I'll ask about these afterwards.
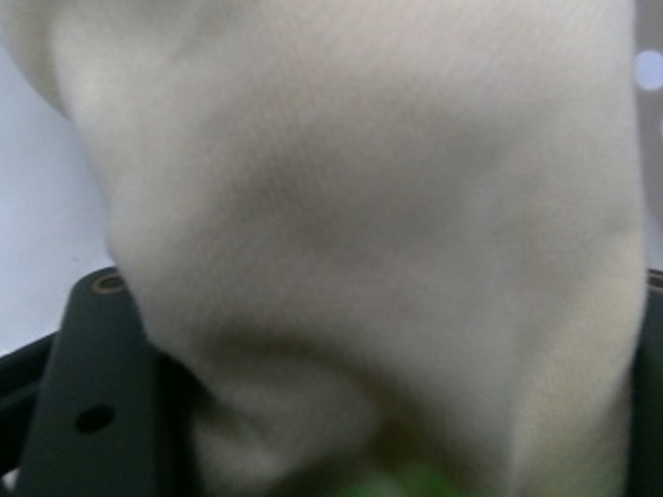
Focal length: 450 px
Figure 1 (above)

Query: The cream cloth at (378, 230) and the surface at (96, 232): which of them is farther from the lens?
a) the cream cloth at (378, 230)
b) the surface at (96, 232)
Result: b
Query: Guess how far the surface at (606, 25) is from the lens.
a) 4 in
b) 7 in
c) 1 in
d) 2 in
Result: d
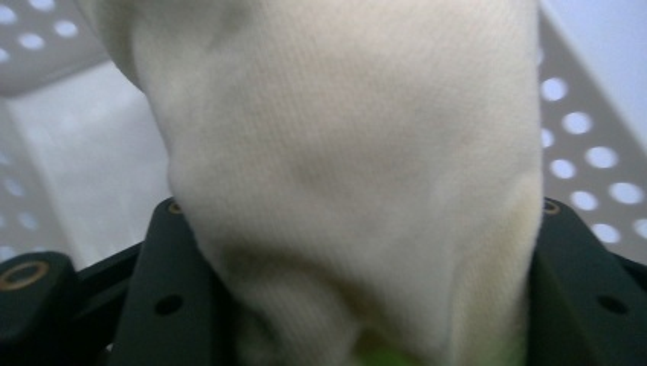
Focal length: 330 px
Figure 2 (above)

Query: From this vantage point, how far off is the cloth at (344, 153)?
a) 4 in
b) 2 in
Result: b
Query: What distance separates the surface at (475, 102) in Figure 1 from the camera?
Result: 2 in
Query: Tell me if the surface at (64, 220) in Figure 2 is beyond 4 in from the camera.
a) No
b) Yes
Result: b
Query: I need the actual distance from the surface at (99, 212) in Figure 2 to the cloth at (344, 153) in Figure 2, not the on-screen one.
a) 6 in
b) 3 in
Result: a
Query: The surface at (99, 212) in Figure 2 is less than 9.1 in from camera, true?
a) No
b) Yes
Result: b
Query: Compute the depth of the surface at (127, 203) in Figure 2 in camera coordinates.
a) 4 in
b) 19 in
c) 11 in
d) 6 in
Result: d
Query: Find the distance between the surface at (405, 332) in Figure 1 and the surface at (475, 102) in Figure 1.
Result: 1 in
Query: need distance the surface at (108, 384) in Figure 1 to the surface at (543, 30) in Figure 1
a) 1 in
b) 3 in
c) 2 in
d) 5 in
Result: b
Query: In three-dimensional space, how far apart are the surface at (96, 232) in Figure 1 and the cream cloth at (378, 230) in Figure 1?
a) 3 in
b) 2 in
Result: a
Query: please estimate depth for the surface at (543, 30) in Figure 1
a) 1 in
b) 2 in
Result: b
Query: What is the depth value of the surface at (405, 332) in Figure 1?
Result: 2 in
